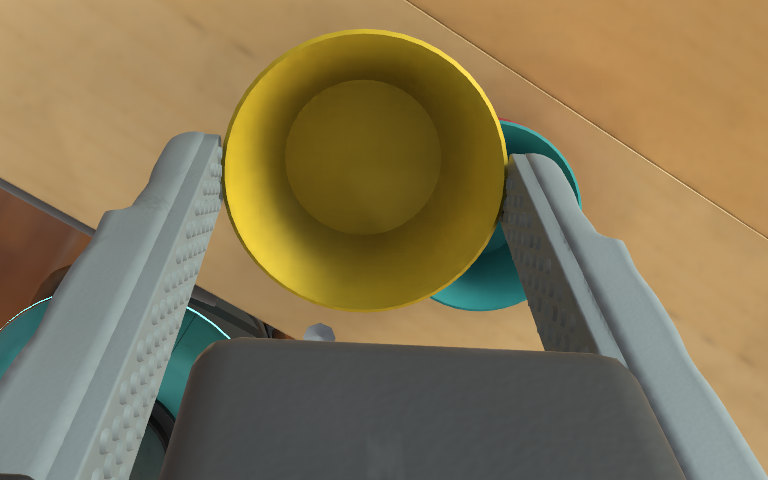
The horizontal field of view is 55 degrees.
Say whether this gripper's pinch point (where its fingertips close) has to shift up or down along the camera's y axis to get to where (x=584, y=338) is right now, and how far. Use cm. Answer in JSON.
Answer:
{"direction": "down", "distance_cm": 3.0}

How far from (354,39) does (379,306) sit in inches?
2.38

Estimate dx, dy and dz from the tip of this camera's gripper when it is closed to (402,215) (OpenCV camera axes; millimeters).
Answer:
(9, 8, 24)

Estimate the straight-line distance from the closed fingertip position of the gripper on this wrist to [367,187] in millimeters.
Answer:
22

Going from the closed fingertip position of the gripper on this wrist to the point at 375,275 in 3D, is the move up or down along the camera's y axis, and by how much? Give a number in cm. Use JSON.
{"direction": "down", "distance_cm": 2.3}

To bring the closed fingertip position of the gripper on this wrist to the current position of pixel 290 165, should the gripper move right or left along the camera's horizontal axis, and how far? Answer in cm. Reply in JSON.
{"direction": "left", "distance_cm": 2.0}

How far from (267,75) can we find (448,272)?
0.060 meters

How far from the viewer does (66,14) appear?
0.251 meters

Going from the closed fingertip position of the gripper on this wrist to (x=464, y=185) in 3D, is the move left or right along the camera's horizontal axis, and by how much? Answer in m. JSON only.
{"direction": "right", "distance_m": 0.024}

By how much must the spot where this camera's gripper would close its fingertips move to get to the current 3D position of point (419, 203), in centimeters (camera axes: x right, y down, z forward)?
(1.4, 0.5, 2.4)

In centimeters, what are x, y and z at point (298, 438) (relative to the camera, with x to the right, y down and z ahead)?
(-0.5, 1.2, 4.3)

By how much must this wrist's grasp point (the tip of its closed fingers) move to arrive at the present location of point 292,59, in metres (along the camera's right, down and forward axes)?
(-0.015, -0.024, -0.012)

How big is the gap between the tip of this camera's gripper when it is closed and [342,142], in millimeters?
22

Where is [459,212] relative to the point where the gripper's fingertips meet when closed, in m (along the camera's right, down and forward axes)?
(0.023, 0.008, 0.010)

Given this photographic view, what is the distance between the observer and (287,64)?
0.156m

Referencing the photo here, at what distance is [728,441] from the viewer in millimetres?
91

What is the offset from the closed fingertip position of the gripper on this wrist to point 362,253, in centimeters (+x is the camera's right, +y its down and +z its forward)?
(-0.1, 1.8, 1.9)

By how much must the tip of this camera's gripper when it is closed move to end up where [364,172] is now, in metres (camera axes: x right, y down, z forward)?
(-0.001, -0.003, 0.021)

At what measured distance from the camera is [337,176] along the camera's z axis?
0.189 metres

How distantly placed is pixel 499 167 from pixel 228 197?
61mm
